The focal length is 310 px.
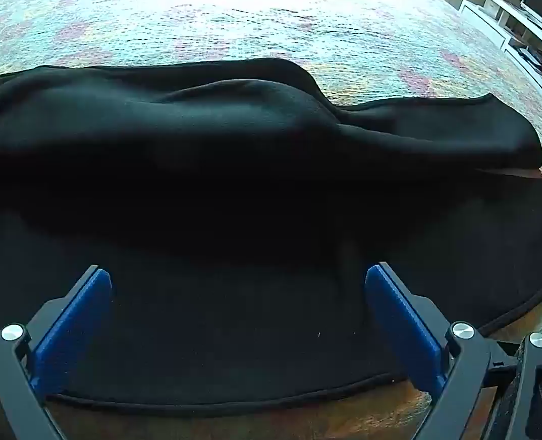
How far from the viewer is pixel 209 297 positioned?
167mm

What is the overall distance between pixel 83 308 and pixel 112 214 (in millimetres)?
103

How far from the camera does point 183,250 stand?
0.176 meters

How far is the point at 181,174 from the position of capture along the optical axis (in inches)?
7.05

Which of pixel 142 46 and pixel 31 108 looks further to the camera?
pixel 142 46

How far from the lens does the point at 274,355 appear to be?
162 millimetres

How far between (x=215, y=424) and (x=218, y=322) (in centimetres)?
6.0

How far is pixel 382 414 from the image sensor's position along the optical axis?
0.153 meters

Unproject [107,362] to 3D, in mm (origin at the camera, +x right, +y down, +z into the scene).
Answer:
(-85, 81, 139)

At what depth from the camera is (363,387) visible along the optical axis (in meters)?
0.160

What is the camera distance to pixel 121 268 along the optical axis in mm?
162

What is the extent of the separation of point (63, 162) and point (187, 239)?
95 millimetres

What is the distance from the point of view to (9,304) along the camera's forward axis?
0.425ft

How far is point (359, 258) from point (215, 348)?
0.103 meters

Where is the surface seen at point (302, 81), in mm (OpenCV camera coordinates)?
(26, -107, 224)

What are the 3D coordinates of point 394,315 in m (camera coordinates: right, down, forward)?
(0.042, 0.033, 0.095)

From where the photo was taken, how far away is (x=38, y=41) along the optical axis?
0.848 ft

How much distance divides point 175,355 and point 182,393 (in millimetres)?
22

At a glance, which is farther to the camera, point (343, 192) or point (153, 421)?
point (343, 192)

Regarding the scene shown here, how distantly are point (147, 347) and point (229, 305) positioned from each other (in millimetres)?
51

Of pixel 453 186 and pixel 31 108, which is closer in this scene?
pixel 31 108
